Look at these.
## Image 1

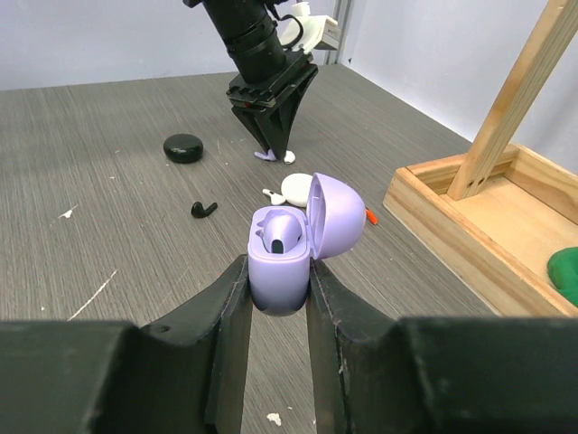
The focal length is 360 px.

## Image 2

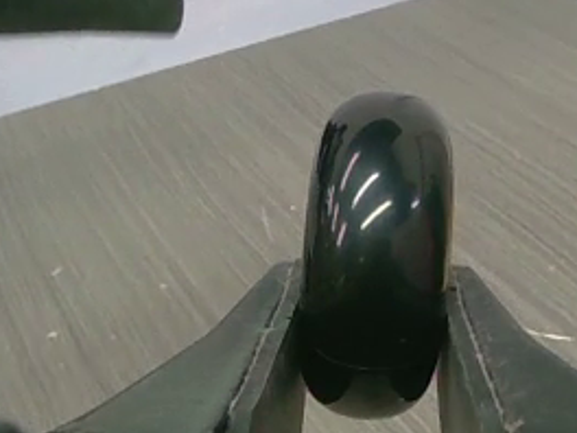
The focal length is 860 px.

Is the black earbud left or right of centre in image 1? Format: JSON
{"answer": "left"}
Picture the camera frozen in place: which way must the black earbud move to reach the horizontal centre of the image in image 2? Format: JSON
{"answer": "left"}
